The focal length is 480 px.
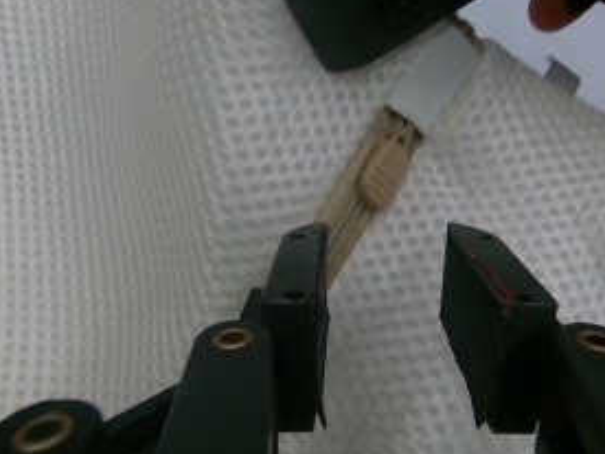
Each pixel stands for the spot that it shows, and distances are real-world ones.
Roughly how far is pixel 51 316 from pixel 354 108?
0.111m

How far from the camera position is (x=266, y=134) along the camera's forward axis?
14.3 cm

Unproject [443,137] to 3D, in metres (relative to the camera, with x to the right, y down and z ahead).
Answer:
(0.043, -0.028, 0.143)

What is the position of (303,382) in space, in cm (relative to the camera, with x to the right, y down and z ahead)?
(0.0, 2.4, 7.4)

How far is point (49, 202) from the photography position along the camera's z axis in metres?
0.169

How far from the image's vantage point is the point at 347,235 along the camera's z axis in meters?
0.139

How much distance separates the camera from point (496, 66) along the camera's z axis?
146 mm

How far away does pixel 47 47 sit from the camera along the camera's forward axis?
183 mm

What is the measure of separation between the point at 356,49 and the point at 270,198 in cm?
4.9

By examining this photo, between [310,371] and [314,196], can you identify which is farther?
[314,196]

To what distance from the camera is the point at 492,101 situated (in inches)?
5.67

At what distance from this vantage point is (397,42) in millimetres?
133

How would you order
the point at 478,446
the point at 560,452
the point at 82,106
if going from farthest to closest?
the point at 82,106, the point at 478,446, the point at 560,452

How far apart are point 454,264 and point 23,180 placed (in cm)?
14.9

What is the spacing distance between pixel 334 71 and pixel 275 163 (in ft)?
0.104

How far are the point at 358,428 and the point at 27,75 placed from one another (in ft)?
0.551

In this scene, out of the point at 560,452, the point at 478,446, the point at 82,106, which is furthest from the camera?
the point at 82,106

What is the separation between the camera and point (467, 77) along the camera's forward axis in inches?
5.70

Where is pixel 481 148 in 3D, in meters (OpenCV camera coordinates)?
(0.055, -0.024, 0.142)

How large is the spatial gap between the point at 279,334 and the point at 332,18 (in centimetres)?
9.4

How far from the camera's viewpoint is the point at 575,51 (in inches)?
10.21

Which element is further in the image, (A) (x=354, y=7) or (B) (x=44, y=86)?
(B) (x=44, y=86)
